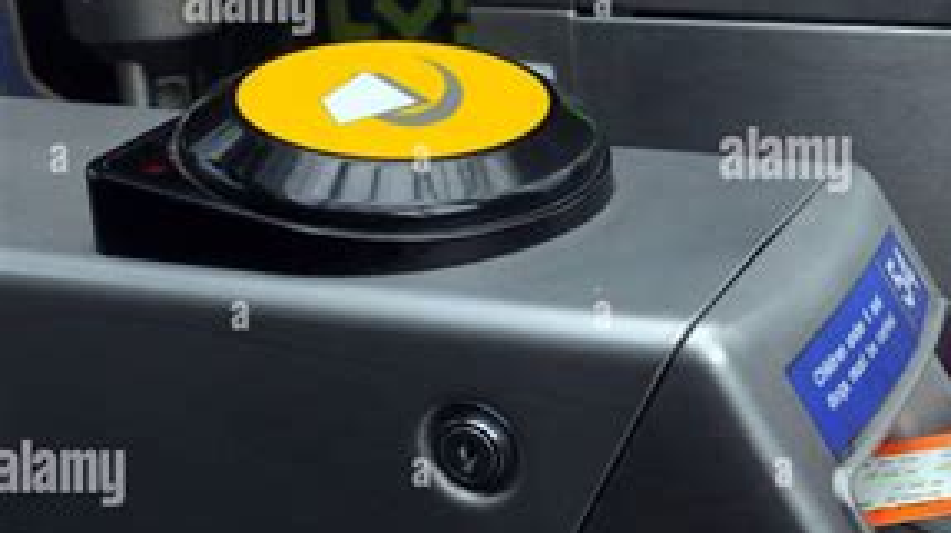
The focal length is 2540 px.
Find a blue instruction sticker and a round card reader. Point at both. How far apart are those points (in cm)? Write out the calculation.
Blue instruction sticker: pixel (863, 345), depth ≈ 83.9 cm
Round card reader: pixel (356, 167), depth ≈ 81.0 cm
Difference in the image plane ≈ 17.2 cm
Depth difference = 83.9 - 81.0 = 2.9 cm
Distance = √(difference in the image plane² + depth difference²) = √(17.2² + 2.9²) = 17.4 cm
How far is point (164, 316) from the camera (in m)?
0.804
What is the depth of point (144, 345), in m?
0.808
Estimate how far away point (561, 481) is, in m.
0.784
